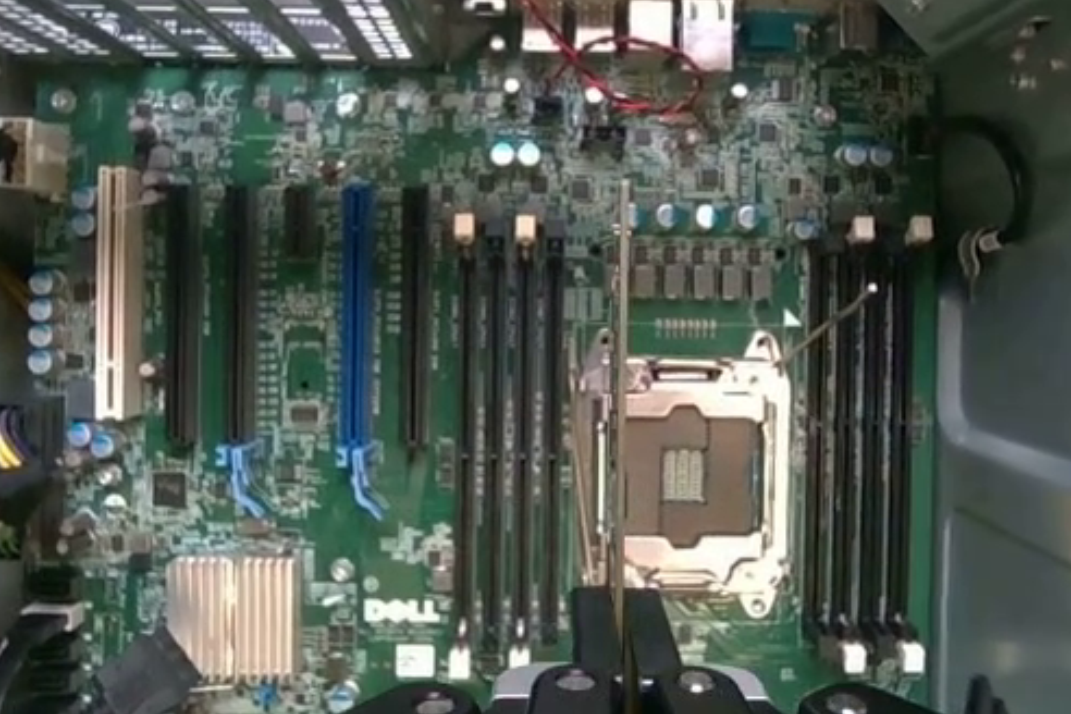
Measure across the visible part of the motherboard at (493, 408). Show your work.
True span ≈ 31.0 cm
Edge pixels: (63, 439), (930, 377)
Span in pixels = √((930 − 63)² + (439 − 377)²) = 869 px
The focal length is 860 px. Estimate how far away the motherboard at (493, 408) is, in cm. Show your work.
Depth = focal length × true span ÷ span in pixels = 860 × 31.0 ÷ 869 = 30.7 cm
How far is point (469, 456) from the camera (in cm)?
30.6
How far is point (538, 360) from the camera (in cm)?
30.9
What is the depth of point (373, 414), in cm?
30.9
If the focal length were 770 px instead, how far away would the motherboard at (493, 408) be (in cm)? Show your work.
Depth = focal length × true span ÷ span in pixels = 770 × 31.0 ÷ 869 = 27.5 cm
